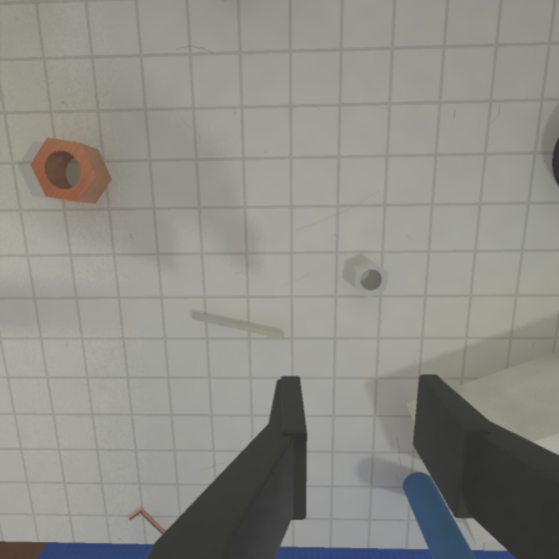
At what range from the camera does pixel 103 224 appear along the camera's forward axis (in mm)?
197

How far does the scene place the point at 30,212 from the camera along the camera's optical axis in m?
0.197

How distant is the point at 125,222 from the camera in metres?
0.197

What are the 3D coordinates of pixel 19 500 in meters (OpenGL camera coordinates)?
(-0.197, -0.168, -0.238)

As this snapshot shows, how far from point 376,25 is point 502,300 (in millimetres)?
179

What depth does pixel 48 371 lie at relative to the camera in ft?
0.714

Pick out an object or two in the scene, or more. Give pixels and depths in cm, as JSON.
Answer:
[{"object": "cylinder", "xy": [435, 519], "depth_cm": 18.9}, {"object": "nut", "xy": [56, 167], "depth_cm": 18.4}, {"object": "hex key", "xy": [149, 519], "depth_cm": 23.5}]

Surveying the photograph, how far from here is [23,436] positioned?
228 mm

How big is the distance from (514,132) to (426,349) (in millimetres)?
139

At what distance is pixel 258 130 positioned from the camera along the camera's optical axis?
184 mm

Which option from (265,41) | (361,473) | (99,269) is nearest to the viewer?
(265,41)

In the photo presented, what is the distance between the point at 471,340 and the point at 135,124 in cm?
24.9

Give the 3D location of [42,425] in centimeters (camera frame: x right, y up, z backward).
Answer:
(-17.0, -10.5, -22.6)

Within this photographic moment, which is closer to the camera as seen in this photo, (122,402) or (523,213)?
(523,213)

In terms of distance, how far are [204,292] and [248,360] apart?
0.054 metres

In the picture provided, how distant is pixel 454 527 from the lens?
18.4 cm

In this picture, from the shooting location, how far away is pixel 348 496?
0.229m

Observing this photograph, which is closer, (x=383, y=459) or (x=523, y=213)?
(x=523, y=213)
